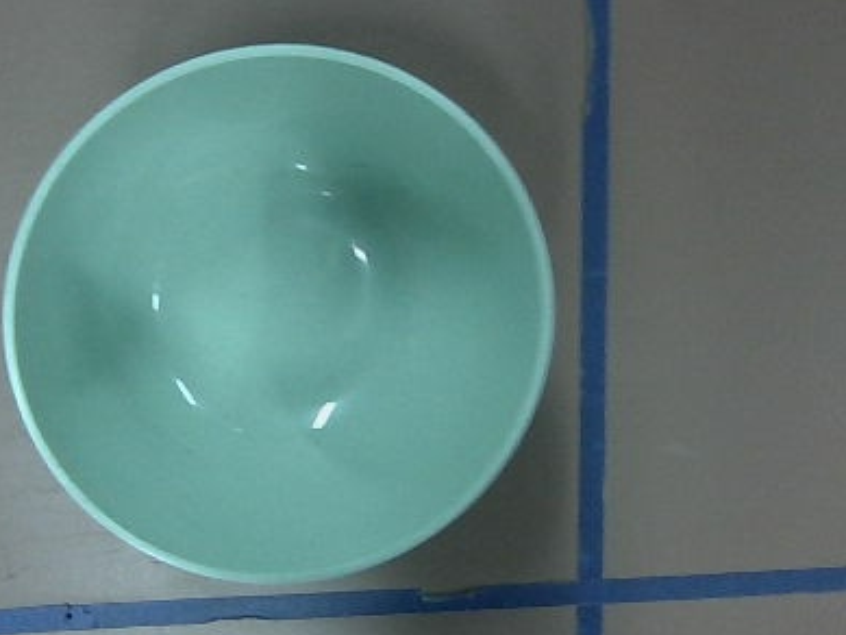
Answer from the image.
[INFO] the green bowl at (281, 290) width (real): 15.1 centimeters
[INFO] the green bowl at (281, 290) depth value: 34.7 centimeters
